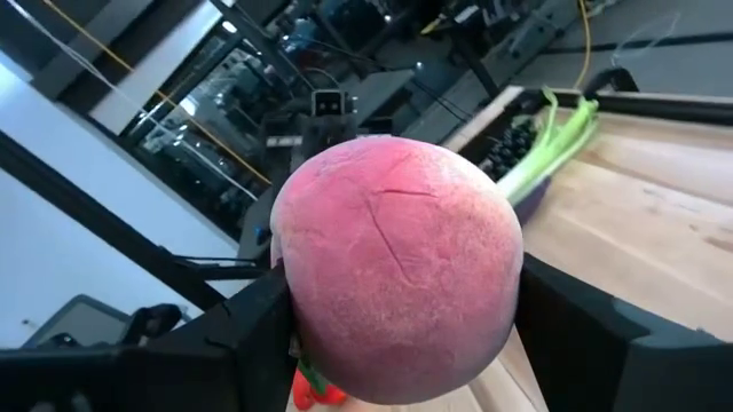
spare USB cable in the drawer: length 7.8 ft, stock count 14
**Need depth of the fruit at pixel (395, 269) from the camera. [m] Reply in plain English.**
Seen from the camera, the fruit at pixel (395, 269) lies at a depth of 0.08 m.

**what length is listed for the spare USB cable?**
The spare USB cable is listed as 7.8 ft long.

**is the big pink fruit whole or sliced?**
Whole

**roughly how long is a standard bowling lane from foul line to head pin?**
It's 60 feet, about 18.3 m, from the foul line to the head pin.

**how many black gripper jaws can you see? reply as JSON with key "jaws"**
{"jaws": 2}

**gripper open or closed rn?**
Closed around an object

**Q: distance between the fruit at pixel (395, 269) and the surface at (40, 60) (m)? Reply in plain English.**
Measured in 3D, the distance from the fruit at pixel (395, 269) to the surface at (40, 60) is 4.04 m.

